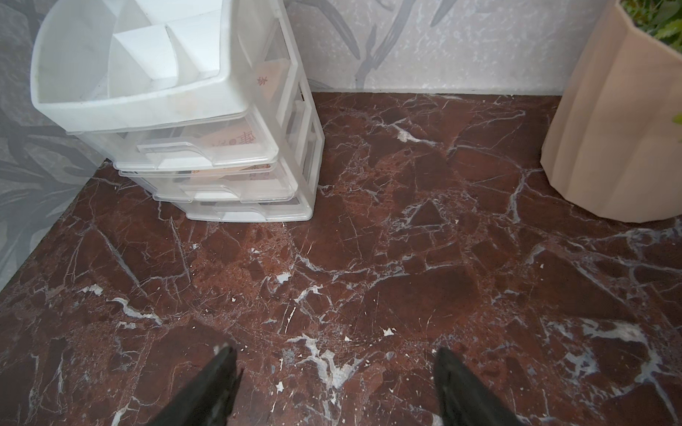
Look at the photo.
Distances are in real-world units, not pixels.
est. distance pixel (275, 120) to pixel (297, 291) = 8.3 inches
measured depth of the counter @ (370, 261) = 13.5 inches
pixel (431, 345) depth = 11.3 inches
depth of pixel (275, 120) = 10.5 inches
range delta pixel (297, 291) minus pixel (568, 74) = -3.0 inches
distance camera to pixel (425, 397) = 10.5 inches
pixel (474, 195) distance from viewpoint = 14.2 inches
